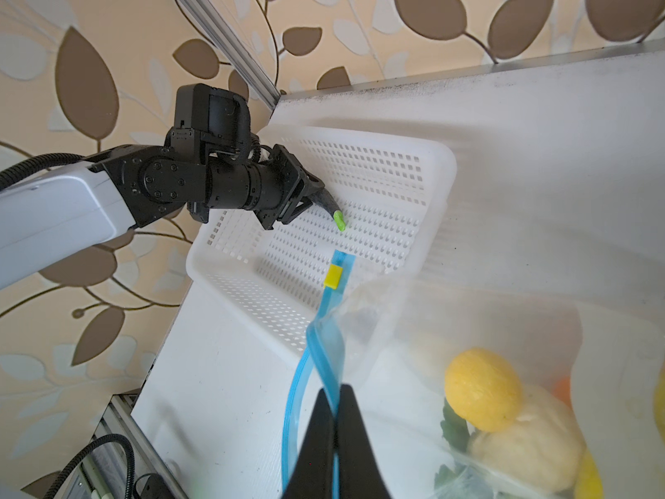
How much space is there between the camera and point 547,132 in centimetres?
34.6

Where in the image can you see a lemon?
(483, 389)

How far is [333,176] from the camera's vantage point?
1.496ft

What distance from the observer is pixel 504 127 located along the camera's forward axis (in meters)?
0.375

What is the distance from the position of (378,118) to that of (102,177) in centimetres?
41.7

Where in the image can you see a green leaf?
(454, 425)

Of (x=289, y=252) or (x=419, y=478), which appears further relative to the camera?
(x=289, y=252)

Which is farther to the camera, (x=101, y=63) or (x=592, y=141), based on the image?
(x=101, y=63)

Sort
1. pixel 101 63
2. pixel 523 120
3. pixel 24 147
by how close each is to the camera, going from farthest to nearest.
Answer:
1. pixel 101 63
2. pixel 24 147
3. pixel 523 120

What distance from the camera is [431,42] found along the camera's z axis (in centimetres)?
44.6

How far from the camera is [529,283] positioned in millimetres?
301

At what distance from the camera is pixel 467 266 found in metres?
0.338

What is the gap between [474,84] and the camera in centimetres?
42.2

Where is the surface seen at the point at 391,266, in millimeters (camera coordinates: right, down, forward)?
(80, 21, 378)

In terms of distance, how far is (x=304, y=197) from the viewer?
451 millimetres

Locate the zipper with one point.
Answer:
(321,345)

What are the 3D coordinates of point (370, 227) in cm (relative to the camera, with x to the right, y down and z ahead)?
(5.8, -3.2, 41.7)

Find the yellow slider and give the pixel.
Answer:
(332,277)

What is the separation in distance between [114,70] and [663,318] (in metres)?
0.795

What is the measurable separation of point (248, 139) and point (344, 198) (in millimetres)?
184

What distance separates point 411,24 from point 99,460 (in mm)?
894
